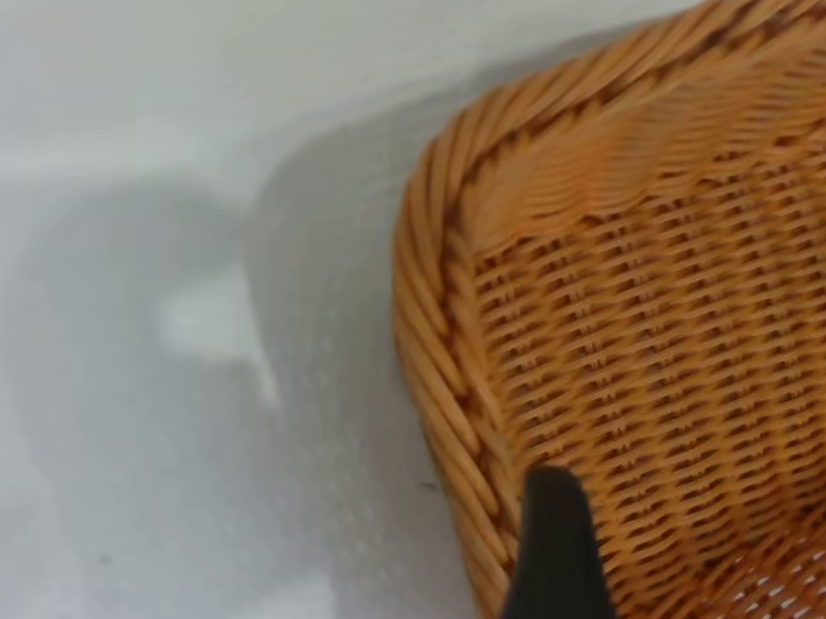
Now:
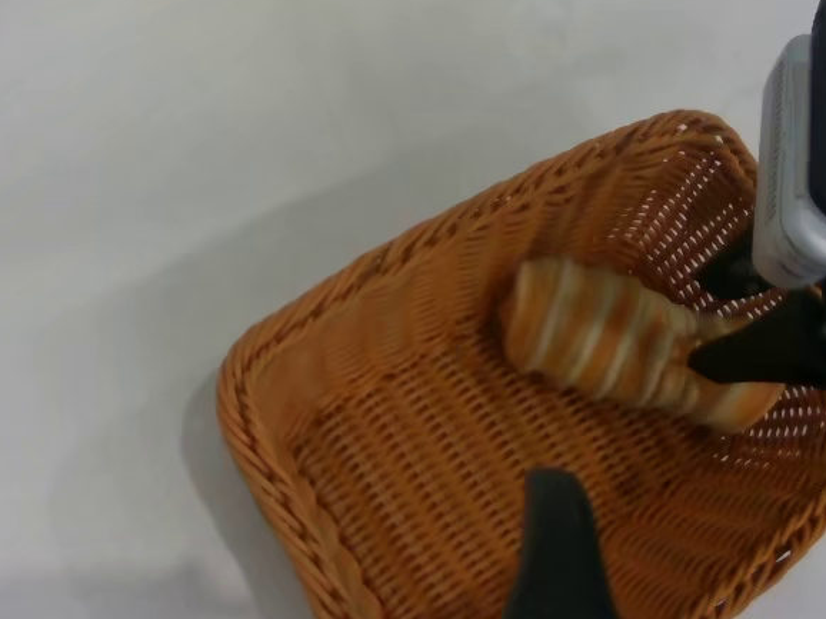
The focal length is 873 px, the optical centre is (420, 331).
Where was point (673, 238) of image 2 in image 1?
out of view
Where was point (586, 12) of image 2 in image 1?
out of view
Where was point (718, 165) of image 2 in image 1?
out of view
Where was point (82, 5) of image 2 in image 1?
out of view
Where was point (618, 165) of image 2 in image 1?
out of view
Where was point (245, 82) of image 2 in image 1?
out of view
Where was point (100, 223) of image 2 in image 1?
out of view
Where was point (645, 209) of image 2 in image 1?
out of view
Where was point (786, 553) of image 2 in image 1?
out of view
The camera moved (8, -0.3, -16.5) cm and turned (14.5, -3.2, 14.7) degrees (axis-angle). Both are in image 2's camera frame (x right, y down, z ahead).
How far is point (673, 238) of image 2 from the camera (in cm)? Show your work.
Same point in image 1: out of view, so can't triangulate
Depth ≈ 48.1 cm
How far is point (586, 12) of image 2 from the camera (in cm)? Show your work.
Same point in image 1: out of view, so can't triangulate
Depth ≈ 56.1 cm
